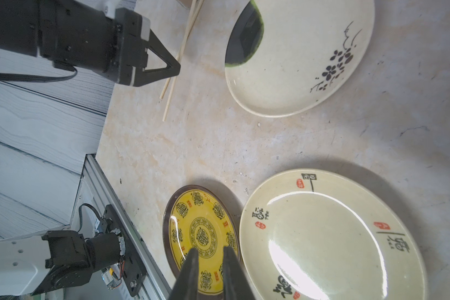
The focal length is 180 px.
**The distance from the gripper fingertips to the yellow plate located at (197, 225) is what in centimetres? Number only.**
20.0

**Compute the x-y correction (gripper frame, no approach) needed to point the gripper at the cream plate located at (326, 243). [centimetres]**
right 11.3 and down 7.3

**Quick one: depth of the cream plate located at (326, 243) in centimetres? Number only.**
18.1

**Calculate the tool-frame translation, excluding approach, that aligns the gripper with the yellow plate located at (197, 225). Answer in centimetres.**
left 2.4 and down 14.0

